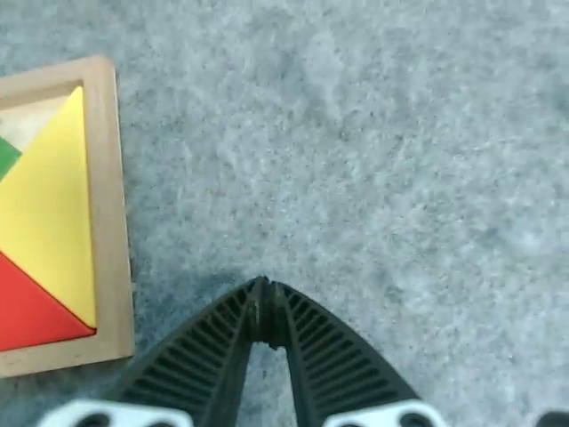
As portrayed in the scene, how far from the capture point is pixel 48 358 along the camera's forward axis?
14.0cm

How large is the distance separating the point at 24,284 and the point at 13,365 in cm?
2.8

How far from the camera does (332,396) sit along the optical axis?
8.2 centimetres

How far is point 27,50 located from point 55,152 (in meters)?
0.06

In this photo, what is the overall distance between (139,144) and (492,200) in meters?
0.14

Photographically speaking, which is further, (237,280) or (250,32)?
(250,32)

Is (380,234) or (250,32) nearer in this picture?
(380,234)

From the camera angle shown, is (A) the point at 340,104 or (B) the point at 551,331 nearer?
(B) the point at 551,331

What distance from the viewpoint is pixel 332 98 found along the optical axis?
159 millimetres

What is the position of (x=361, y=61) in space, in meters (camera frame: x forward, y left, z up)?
(0.161, -0.027, 0.061)

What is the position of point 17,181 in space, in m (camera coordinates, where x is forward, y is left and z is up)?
(0.155, 0.107, 0.013)

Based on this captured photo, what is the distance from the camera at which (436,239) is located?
5.62 inches

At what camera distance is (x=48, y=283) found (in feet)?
0.47

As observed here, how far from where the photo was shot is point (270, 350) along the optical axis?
0.14 m

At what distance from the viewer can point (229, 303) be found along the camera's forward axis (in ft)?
0.38

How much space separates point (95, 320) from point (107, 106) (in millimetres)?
84

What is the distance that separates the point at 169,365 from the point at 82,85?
12.9cm

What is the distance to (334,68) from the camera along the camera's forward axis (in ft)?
0.53

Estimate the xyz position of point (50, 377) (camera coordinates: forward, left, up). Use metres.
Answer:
(0.147, 0.089, -0.060)

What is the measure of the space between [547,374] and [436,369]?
35 millimetres

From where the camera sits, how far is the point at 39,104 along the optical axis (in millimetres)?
168
